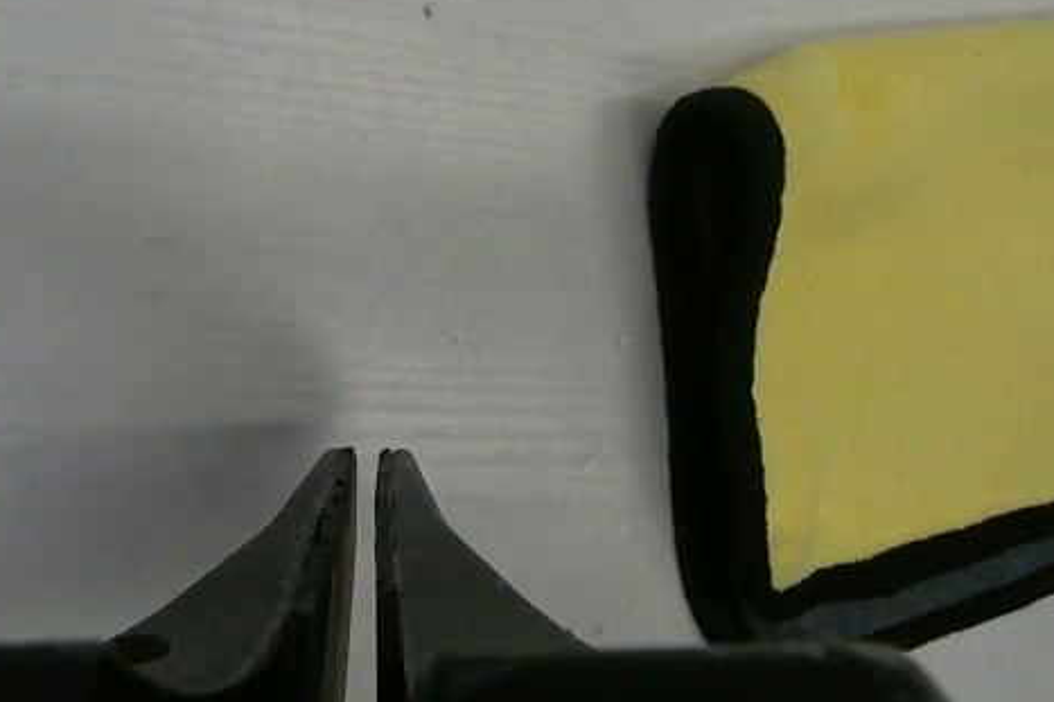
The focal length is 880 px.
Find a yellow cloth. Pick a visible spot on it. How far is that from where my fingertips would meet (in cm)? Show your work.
Where the fingertips would meet: pixel (370, 462), depth ~ 14.8 cm
Yellow cloth: pixel (942, 326), depth ~ 21.3 cm
Ahead = object depth - fingertip depth = 21.3 - 14.8 = 6.5 cm
Right of the fingertips ~ 13.6 cm
Down from the fingertips ~ -2.2 cm
Distance = sqrt(ahead**2 + right**2 + down**2) = sqrt(6.5**2 + 13.6**2 + (-2.2)**2) = 15.2 cm
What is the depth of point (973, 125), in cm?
20.6
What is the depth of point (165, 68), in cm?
15.0
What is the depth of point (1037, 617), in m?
0.246
